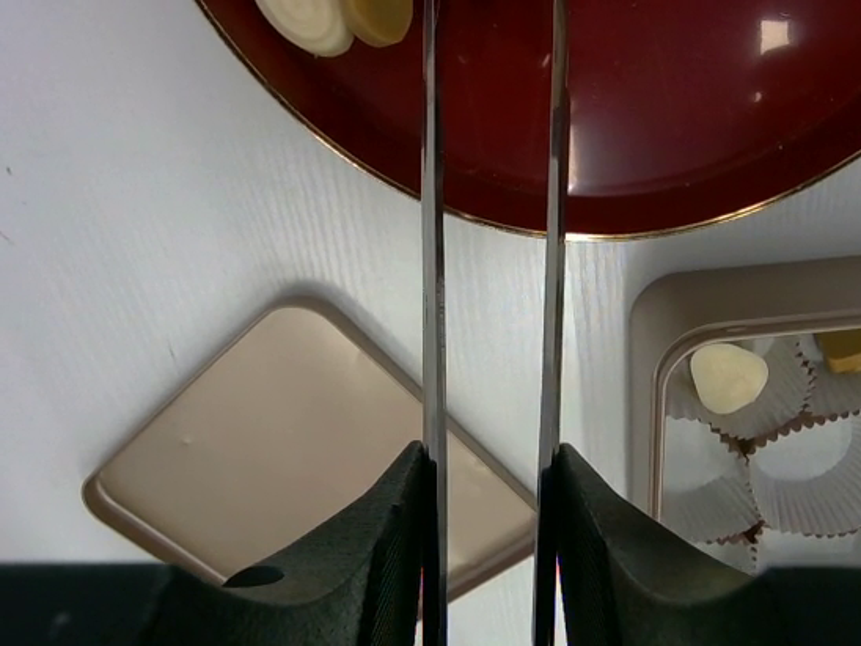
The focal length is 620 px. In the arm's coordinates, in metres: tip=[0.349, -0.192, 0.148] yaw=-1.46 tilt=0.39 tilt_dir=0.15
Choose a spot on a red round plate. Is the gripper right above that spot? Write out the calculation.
Red round plate: pixel (714, 109)
Where the gripper would land: (496, 277)
Gap right in the image ~ 0.080 m
Gap up in the image ~ 0.070 m
Image right, in the arm's axes = (cos(yaw), sin(yaw)) = (cos(-1.46), sin(-1.46)) = (0.111, -0.994)
Image up, in the arm's axes = (-sin(yaw), cos(yaw)) = (0.994, 0.111)
Move = gap right * image right + gap up * image up = 0.080 * (0.111, -0.994) + 0.070 * (0.994, 0.111) = (0.078, -0.072) m
Goal = tip + move = (0.349, -0.192) + (0.078, -0.072) = (0.427, -0.264) m
Distance to move = sqrt(0.078**2 + (-0.072)**2) = 0.106 m
Lined up (within 0.02 m)? 0.106 >= 0.02, so no
